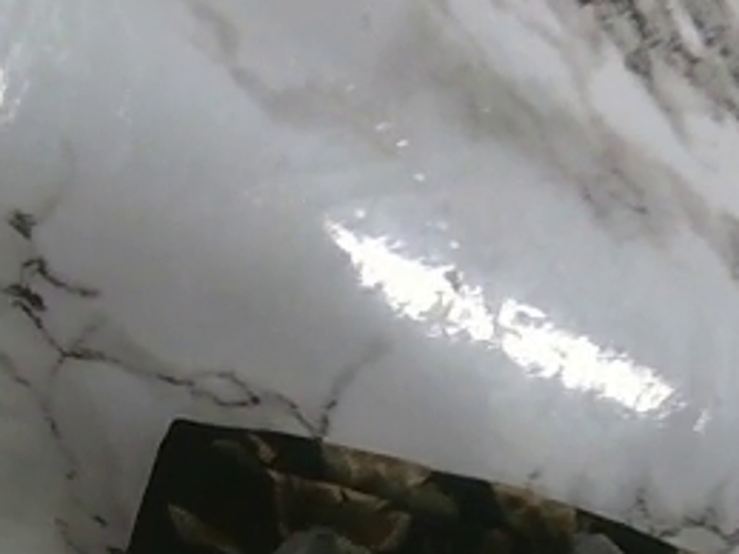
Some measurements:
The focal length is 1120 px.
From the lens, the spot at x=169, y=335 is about 169 millimetres away.
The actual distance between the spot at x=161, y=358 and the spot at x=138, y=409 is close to 8 millimetres.
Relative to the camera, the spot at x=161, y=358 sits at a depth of 168 millimetres.
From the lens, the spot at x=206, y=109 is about 168 millimetres away.
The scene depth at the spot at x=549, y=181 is 192 millimetres.
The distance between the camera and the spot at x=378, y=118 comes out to 178 millimetres.
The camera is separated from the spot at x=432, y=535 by 176 millimetres.
